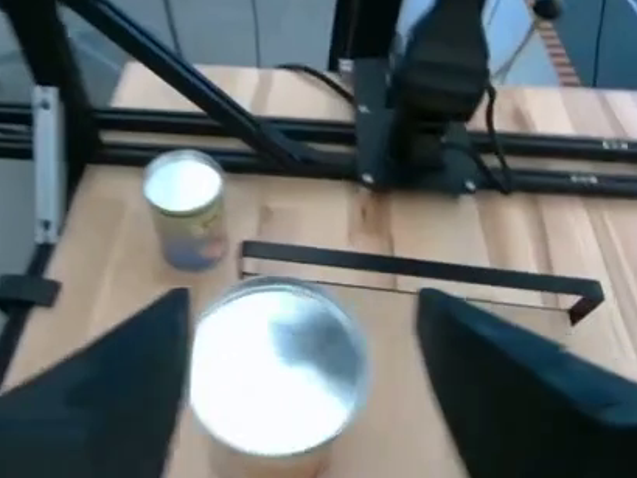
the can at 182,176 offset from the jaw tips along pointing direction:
0.32 meters
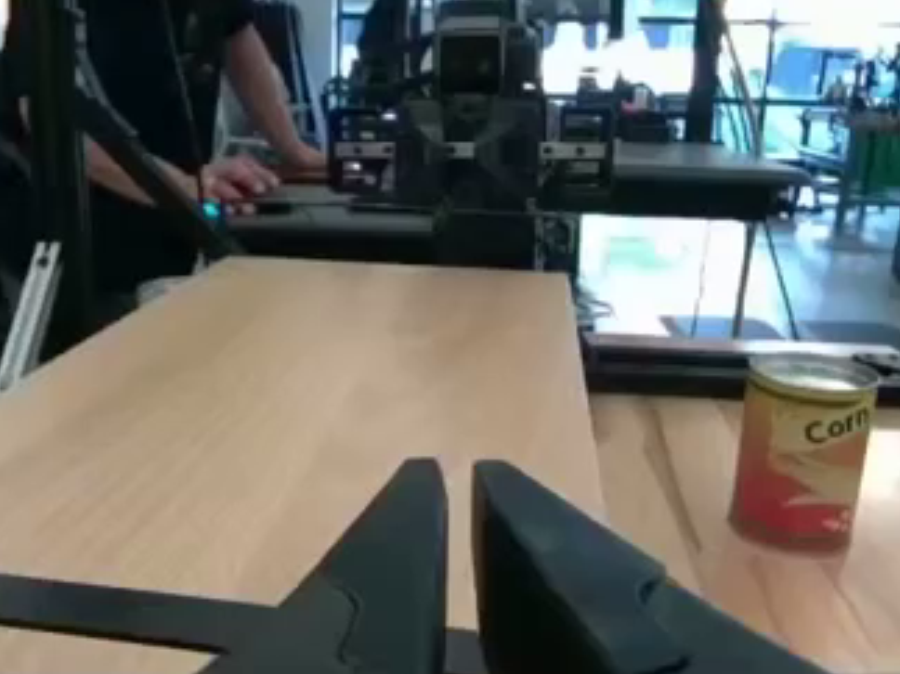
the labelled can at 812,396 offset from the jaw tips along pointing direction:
0.34 meters
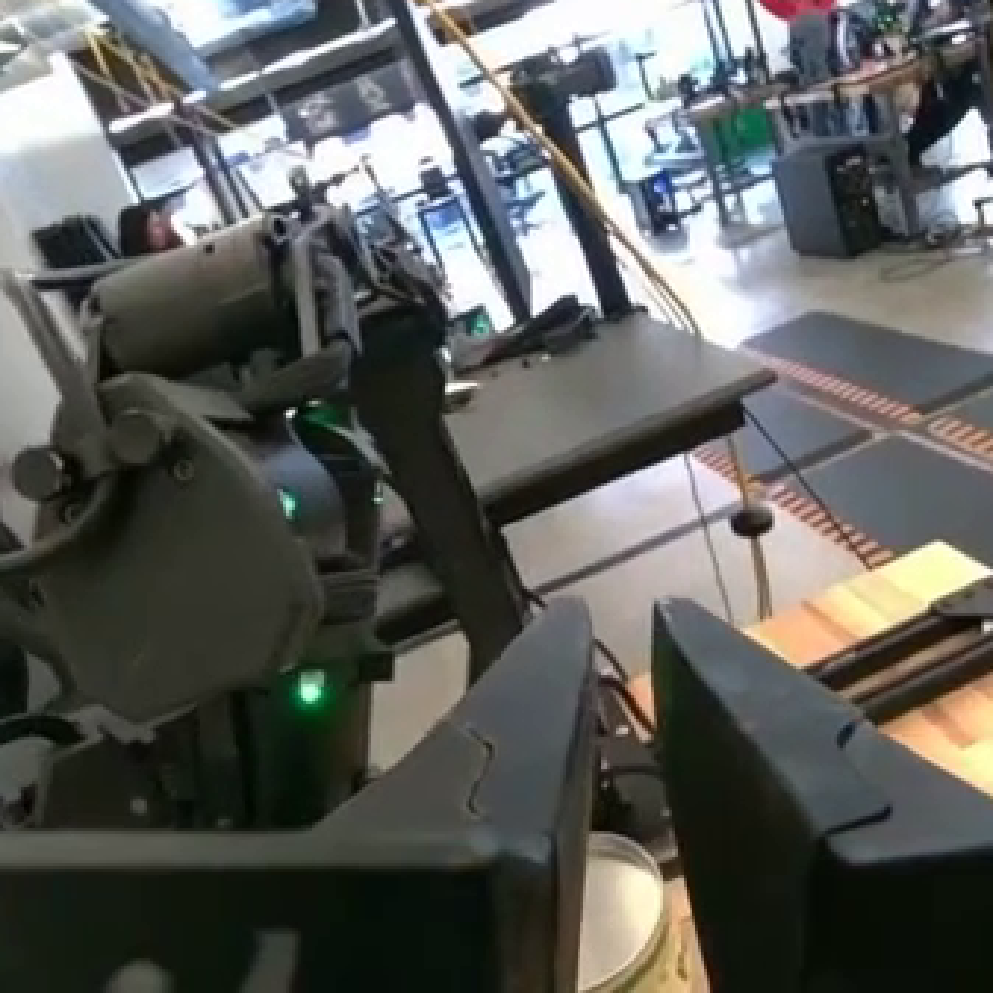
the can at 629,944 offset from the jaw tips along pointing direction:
0.14 meters
